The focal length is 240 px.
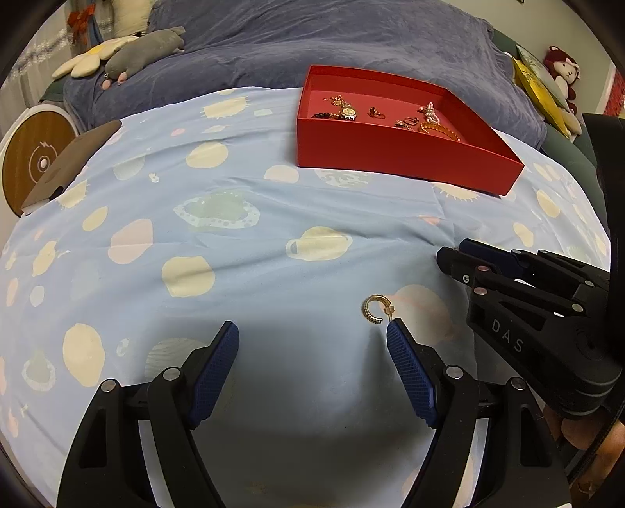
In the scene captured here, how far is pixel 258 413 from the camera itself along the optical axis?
0.103 m

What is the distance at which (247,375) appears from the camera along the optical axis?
0.113 meters

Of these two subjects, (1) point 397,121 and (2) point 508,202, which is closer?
(2) point 508,202

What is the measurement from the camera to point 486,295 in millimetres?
90

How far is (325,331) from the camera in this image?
5.08 inches

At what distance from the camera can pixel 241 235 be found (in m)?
0.159

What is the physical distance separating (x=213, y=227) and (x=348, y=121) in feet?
0.424

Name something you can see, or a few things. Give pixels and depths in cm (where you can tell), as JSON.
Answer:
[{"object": "purple blanket", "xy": [312, 35]}, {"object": "red box", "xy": [390, 156], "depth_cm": 18.8}, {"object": "round wooden disc", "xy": [35, 164]}]

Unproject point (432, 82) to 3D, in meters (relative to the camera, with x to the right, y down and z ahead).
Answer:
(0.423, -0.643, 0.606)

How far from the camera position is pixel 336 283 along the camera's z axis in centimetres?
14.5

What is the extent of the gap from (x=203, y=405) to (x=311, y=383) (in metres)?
0.060

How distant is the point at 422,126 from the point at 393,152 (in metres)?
0.150

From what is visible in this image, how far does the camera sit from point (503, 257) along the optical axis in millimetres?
124

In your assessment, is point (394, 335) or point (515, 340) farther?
point (394, 335)

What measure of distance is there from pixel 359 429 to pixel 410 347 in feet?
0.176

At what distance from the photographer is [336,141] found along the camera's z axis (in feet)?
0.591

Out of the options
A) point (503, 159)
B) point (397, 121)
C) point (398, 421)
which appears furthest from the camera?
point (397, 121)

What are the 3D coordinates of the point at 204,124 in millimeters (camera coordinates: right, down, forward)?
(-140, -176, 250)
